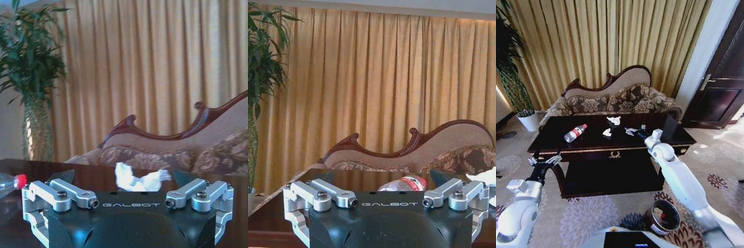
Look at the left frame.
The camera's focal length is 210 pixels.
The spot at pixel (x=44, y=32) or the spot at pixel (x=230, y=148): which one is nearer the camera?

The spot at pixel (x=230, y=148).

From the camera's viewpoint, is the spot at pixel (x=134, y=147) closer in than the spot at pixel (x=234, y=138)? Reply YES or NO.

NO.

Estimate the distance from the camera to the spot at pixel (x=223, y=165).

1.30 m.

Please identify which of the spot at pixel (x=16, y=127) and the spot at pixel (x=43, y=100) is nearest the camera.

The spot at pixel (x=43, y=100).

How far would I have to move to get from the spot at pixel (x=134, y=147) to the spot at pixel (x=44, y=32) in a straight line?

1.53 m.

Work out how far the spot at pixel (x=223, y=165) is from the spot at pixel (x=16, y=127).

2.62 m.

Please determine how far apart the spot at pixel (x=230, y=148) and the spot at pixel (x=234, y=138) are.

0.07 m.

